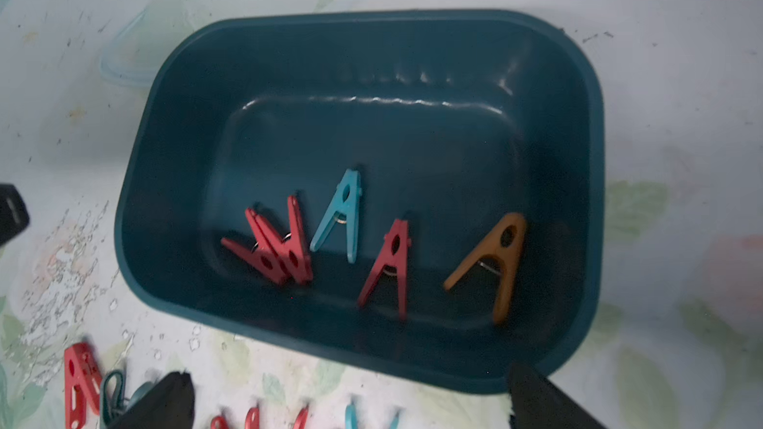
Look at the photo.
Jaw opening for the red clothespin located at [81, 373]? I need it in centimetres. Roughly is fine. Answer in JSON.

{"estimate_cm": 3}

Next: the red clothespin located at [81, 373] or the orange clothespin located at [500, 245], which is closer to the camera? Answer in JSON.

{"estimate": "orange clothespin"}

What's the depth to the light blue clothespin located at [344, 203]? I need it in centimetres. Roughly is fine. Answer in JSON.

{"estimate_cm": 22}

